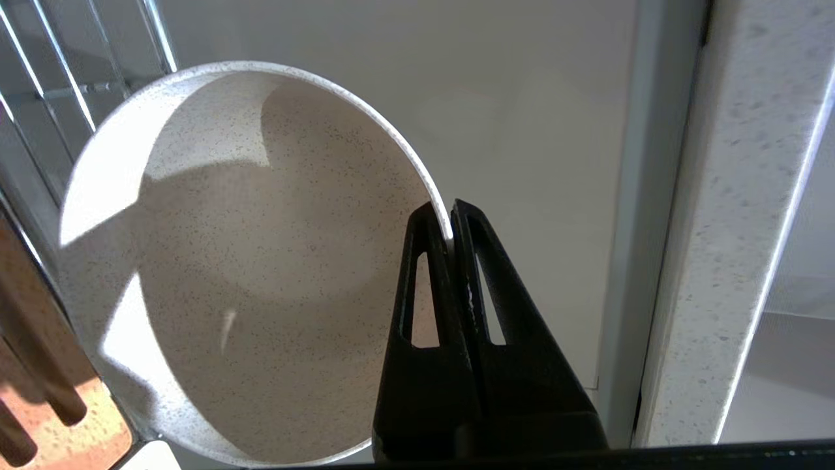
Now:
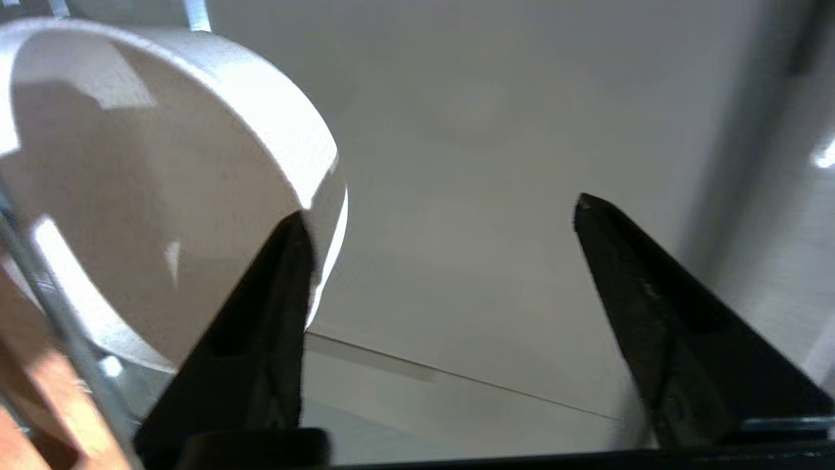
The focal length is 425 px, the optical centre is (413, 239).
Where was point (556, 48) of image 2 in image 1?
[470, 45]
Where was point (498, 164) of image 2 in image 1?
[441, 152]
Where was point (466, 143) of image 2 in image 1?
[411, 137]
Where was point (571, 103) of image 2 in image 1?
[491, 90]
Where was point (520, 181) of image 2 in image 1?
[462, 165]
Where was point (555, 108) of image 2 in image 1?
[478, 96]
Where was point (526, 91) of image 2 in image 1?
[452, 85]
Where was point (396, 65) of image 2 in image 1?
[344, 76]
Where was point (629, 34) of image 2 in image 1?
[526, 25]
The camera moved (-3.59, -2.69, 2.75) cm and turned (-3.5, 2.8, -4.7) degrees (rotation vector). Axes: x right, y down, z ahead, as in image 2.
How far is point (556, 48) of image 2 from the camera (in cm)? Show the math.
Same point in image 1: (470, 45)
Lens distortion: small
Corrected for the turn = (470, 45) rotated by (3.5, -2.8, 4.7) degrees = (468, 19)
Parallax in x = 468 - 556 = -88 px
Pixels from centre = 468 - 413 = 55 px
Depth = (focal length * move right - pixels from centre * move ahead) / parallax = (425 * (-3.59) - 55 * 2.75) / (-88) = (-1525.75 - 151.25) / (-88) = -1677 / (-88) = 19.1 cm
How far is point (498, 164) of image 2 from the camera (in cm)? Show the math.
Same point in image 1: (441, 152)
Lens distortion: small
Corrected for the turn = (441, 152) rotated by (3.5, -2.8, 4.7) degrees = (429, 127)
Parallax in x = 429 - 498 = -69 px
Pixels from centre = 429 - 413 = 16 px
Depth = (focal length * move right - pixels from centre * move ahead) / parallax = (425 * (-3.59) - 16 * 2.75) / (-69) = (-1525.75 - 44) / (-69) = -1569.75 / (-69) = 22.8 cm
